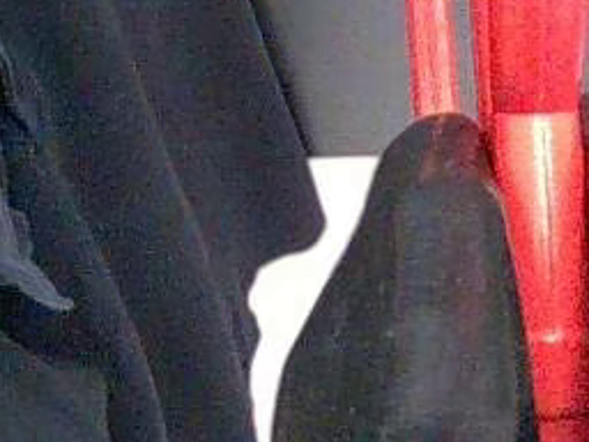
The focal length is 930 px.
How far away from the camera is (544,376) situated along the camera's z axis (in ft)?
0.244

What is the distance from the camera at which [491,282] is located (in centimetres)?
6.6

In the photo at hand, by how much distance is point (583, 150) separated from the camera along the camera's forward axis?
8.0 centimetres

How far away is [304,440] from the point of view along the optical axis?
62 millimetres

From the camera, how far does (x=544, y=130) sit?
0.077m

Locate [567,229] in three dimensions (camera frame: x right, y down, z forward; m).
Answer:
(0.023, 0.001, 0.076)

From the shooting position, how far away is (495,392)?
5.9 cm

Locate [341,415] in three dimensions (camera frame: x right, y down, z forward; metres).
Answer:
(0.003, 0.012, 0.061)

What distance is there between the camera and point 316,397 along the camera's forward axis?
0.064 m

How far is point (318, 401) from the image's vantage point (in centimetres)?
6.3

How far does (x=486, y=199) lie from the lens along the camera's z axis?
7.4cm

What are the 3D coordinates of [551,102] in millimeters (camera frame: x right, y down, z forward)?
(22, -10, 78)
